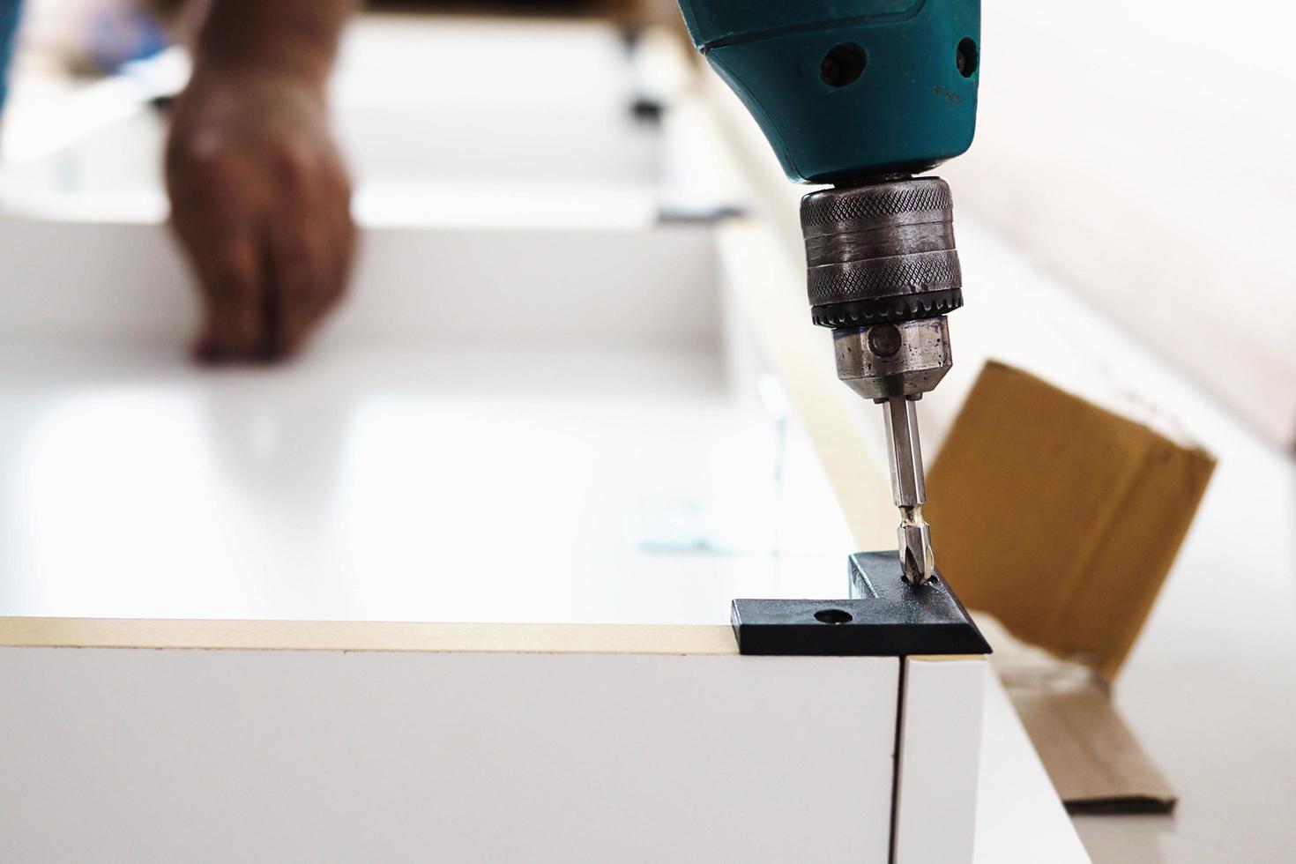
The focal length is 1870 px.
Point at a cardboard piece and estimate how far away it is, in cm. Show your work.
Pixel: (1066, 563)
Opposite edges: (1034, 377), (1105, 808)
Apparent span = sqrt((1105 - 1034)^2 + (808 - 377)^2) = 437 px
Physical span ≈ 12.9 cm
Distance = focal length * physical span / apparent span = 1870 * 12.9 / 437 = 55.2 cm
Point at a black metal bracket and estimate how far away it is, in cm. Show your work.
Pixel: (863, 617)
Opposite edges: (733, 624), (967, 614)
Apparent span = sqrt((967 - 733)^2 + (624 - 614)^2) = 234 px
Physical span ≈ 5.2 cm
Distance = focal length * physical span / apparent span = 1870 * 5.2 / 234 = 41.6 cm
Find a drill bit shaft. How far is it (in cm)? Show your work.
Pixel: (909, 488)
Opposite edges: (898, 397), (919, 584)
Apparent span = sqrt((919 - 898)^2 + (584 - 397)^2) = 188 px
Physical span ≈ 4.4 cm
Distance = focal length * physical span / apparent span = 1870 * 4.4 / 188 = 43.8 cm
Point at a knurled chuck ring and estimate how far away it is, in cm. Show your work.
Pixel: (880, 253)
Opposite edges: (807, 264), (953, 240)
Apparent span = sqrt((953 - 807)^2 + (264 - 240)^2) = 148 px
Physical span ≈ 3.3 cm
Distance = focal length * physical span / apparent span = 1870 * 3.3 / 148 = 41.7 cm
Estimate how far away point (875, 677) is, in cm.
41.7
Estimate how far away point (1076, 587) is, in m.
0.557
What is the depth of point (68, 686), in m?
0.417
